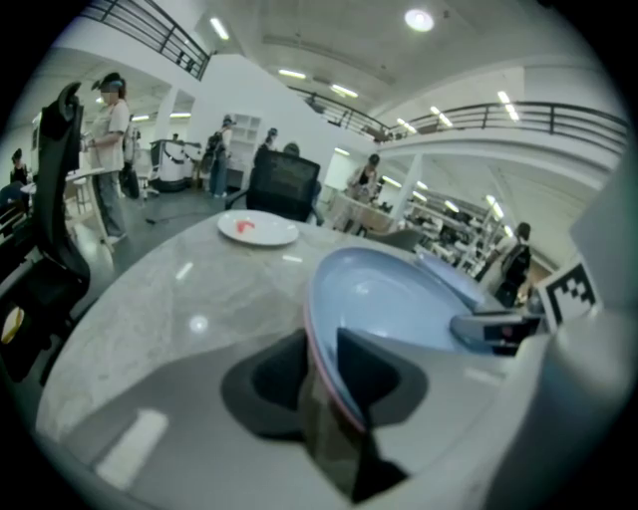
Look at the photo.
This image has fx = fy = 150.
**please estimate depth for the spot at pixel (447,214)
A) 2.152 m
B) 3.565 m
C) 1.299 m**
A

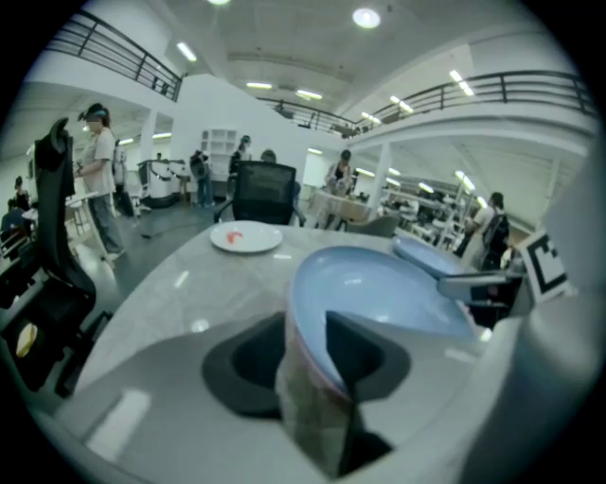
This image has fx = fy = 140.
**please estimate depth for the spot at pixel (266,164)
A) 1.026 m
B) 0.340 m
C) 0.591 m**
A

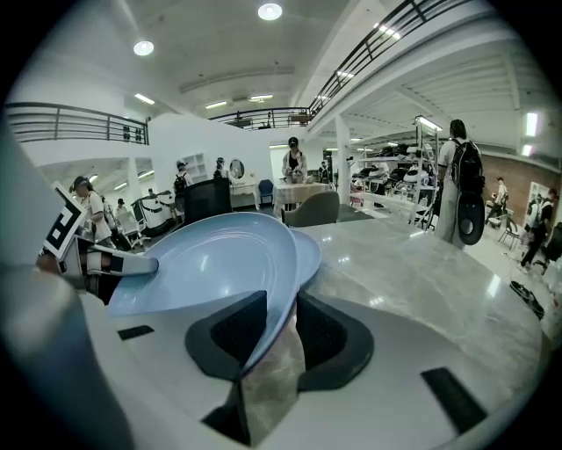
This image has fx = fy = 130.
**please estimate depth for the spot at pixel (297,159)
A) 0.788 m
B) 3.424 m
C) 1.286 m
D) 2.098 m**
D

